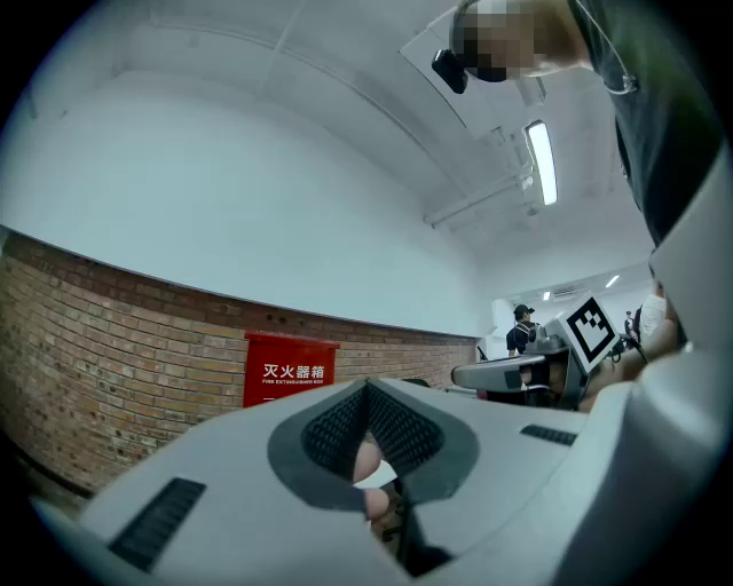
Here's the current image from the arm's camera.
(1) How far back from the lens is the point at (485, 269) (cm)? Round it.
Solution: Roughly 292 cm
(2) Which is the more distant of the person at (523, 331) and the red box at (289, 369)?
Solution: The person
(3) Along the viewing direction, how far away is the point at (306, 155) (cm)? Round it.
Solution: Roughly 107 cm
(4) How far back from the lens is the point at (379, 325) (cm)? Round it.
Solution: Roughly 127 cm
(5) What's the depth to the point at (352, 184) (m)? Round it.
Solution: Roughly 1.31 m
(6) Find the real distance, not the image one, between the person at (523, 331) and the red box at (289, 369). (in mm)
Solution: Roughly 1965 mm
